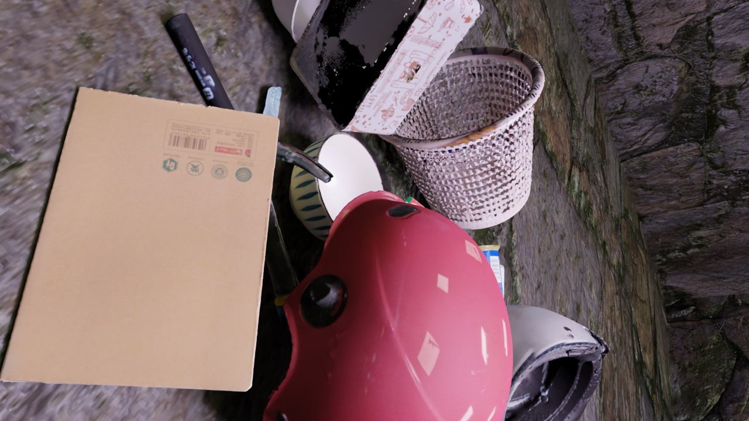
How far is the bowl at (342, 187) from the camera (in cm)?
56.8
